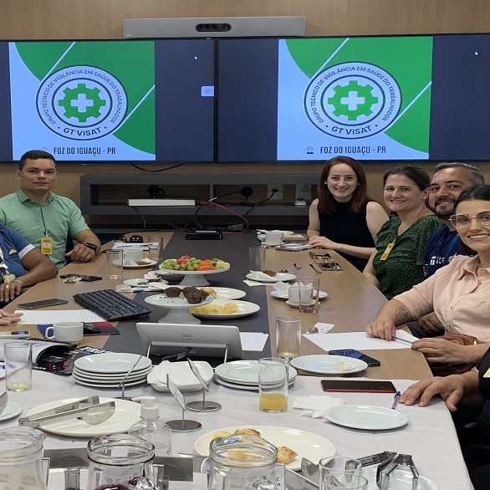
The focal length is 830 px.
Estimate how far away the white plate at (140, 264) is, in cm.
438.7
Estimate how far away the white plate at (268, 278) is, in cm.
385.4
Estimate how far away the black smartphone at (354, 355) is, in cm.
241.8
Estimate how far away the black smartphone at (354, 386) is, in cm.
208.8
